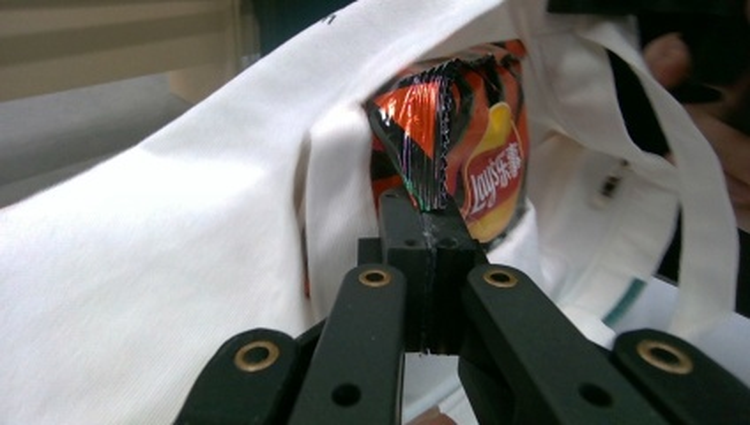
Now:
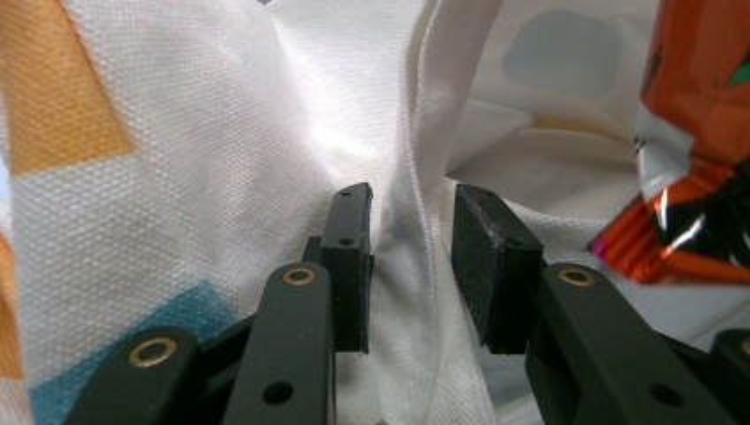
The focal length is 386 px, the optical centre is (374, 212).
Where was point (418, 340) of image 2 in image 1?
out of view
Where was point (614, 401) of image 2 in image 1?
on the gripper
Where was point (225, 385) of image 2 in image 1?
on the gripper
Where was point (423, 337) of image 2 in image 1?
out of view
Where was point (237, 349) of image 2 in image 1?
on the gripper
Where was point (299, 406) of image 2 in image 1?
on the gripper
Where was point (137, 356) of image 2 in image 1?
on the gripper
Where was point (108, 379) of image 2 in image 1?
on the gripper
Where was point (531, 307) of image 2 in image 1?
on the gripper
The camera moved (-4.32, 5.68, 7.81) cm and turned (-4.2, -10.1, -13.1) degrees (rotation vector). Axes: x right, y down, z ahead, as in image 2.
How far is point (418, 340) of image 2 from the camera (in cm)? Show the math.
In image 1: out of view, so can't triangulate
Estimated depth ≈ 9.4 cm
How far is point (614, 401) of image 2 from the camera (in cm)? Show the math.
In image 1: it moves with the camera, so can't triangulate
Estimated depth ≈ 4.8 cm
